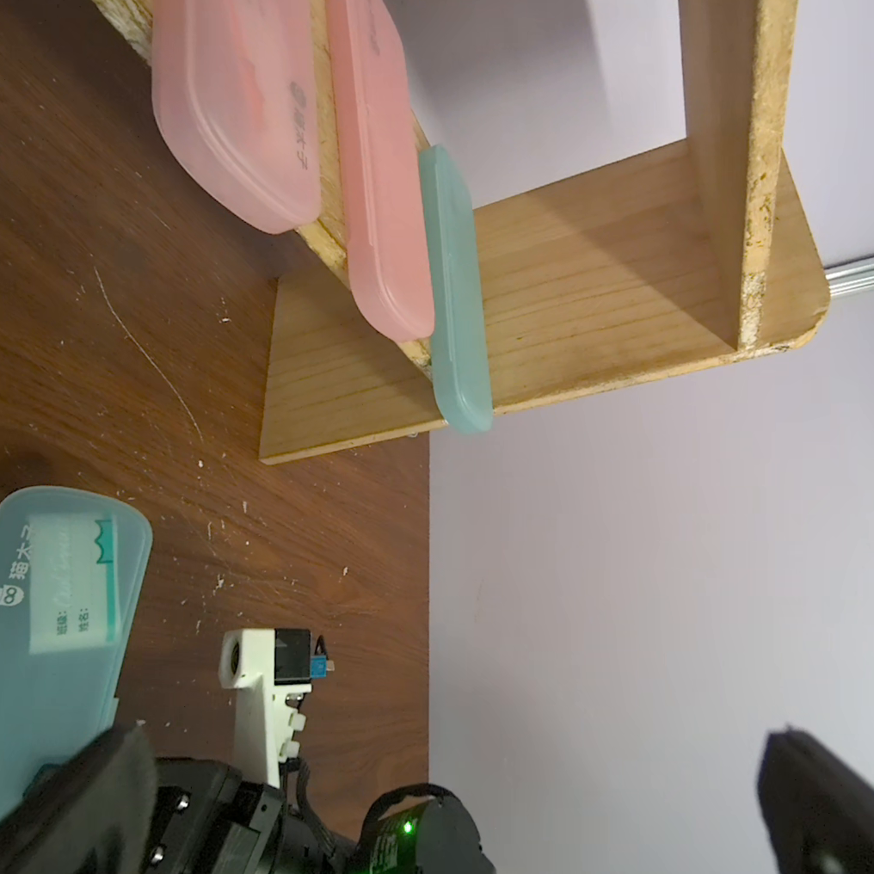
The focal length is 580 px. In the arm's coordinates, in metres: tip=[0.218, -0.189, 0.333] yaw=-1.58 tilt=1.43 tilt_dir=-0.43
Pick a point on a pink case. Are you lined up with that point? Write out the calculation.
Pink case: at (234, 91)
Spot straight below the gripper: left of the image
Gap right in the image: about -0.036 m, ignoring height (the point only appears right of the landing spot because of the viewpoint)
Gap up in the image: about 0.197 m
Image right, in the arm's axes = (cos(yaw), sin(yaw)) = (cos(-1.58), sin(-1.58)) = (-0.009, -1.000)
Image up, in the arm's axes = (-sin(yaw), cos(yaw)) = (1.000, -0.009)
Move = gap right * image right + gap up * image up = -0.036 * (-0.009, -1.000) + 0.197 * (1.000, -0.009) = (0.197, 0.034) m
Goal = tip + move = (0.218, -0.189) + (0.197, 0.034) = (0.415, -0.155) m
Distance to move = sqrt(0.197^2 + 0.034^2) = 0.200 m
Lined up (within 0.02 m)? 0.200 >= 0.02, so no
